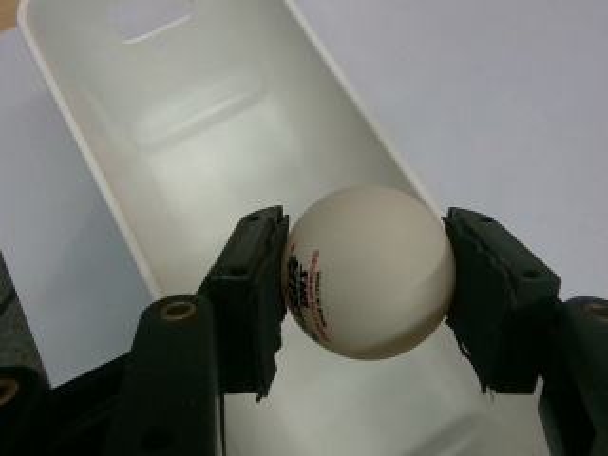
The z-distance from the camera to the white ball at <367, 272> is 0.069 m.
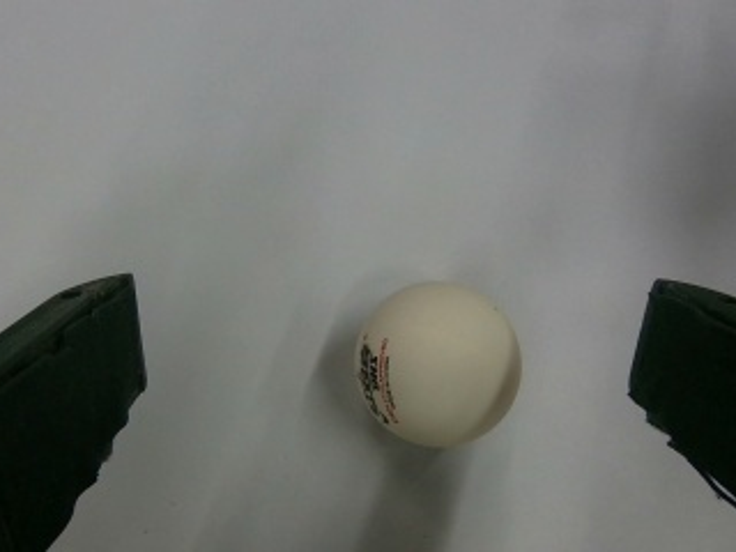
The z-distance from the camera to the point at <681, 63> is 0.199 m.
